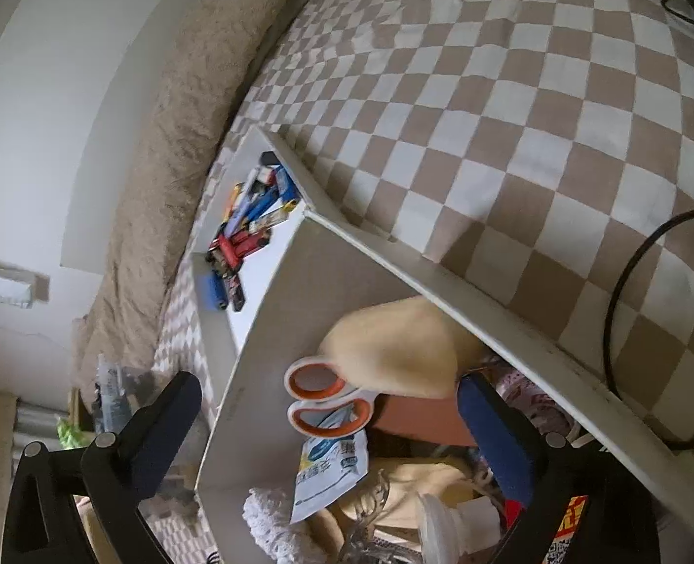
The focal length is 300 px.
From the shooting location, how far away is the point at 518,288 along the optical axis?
16.2cm

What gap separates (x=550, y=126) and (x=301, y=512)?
0.305 metres

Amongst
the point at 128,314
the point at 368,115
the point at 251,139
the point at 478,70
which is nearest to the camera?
the point at 478,70

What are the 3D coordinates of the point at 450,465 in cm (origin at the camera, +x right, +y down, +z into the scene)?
(5.7, 9.7, 13.5)

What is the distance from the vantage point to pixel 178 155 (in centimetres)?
58.1

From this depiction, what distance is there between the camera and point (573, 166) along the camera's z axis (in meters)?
0.142

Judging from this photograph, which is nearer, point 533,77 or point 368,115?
point 533,77

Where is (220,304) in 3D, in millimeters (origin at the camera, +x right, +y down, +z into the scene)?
(-203, 36, 460)

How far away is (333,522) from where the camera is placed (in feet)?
0.566

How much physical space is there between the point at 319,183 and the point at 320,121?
0.102 meters

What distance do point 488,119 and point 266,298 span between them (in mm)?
203

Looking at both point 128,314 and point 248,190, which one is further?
point 128,314

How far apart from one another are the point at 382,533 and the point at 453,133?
0.291 meters

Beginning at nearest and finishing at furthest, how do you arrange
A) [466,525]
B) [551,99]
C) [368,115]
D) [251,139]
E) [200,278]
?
[466,525], [551,99], [368,115], [251,139], [200,278]

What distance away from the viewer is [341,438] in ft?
0.599

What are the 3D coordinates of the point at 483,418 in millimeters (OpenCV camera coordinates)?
(46, 45, 87)

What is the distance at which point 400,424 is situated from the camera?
0.549 ft

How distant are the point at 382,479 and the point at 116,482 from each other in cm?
15.4

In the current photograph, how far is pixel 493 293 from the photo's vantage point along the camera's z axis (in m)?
0.173

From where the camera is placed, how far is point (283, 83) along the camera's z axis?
1.544 feet

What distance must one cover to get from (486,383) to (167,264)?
81.3cm

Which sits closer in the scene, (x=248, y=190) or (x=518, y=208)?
(x=518, y=208)

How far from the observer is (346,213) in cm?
28.9
